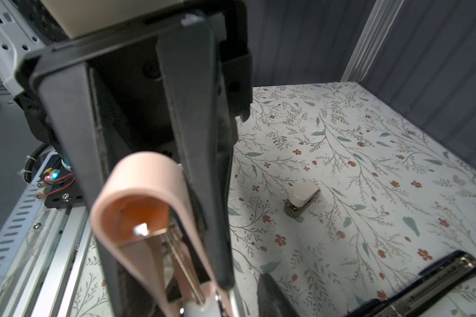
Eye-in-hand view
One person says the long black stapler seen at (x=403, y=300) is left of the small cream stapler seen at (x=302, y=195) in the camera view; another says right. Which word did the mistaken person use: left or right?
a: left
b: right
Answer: a
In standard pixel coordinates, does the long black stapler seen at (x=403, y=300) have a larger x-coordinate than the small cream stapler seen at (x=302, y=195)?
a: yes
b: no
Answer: a
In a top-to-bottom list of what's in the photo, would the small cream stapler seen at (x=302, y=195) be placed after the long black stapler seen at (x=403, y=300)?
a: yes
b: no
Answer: b
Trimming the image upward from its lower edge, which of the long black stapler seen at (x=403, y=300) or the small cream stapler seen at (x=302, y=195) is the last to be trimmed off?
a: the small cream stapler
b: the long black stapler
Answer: a
